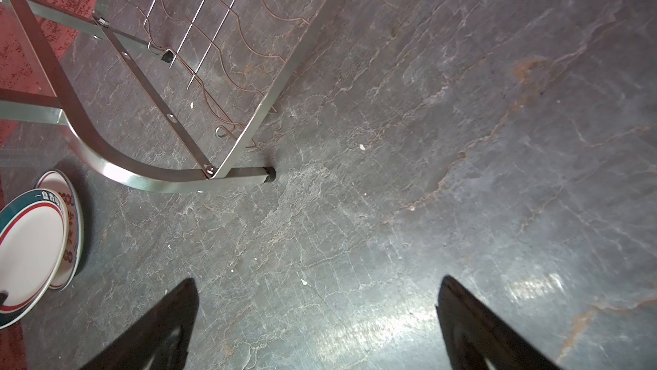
Can you tell me how I should move the hand, sideways, vertically and forward or back, to get to the dish rack near x=30, y=107 in inches? Count right and up and forward as positive.
=> (-6.6, 1.9, 3.0)
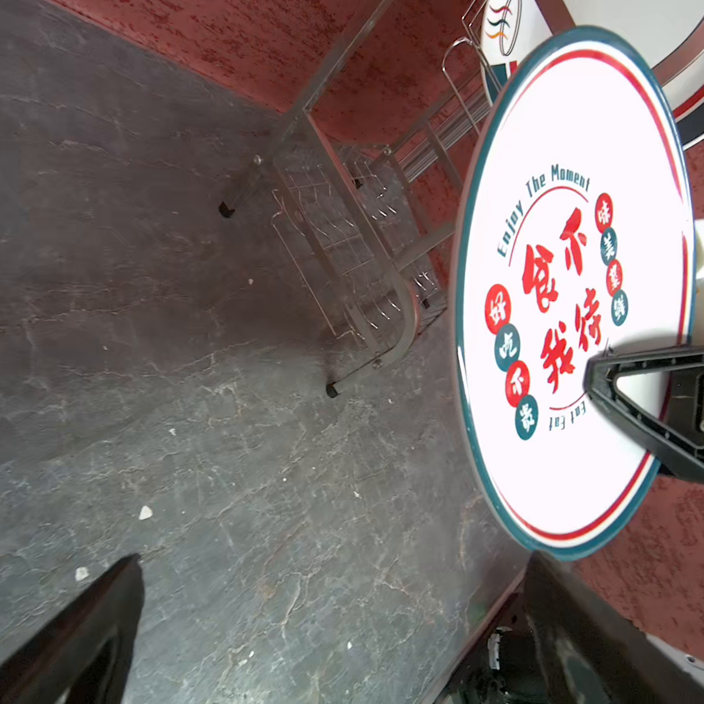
Can you tell me how I should move the hand, sideways, vertically and forward or back, to get to the top plate near x=575, y=243 in inches? Use signs: + is right and up and forward.
=> (4.2, 1.9, 4.5)
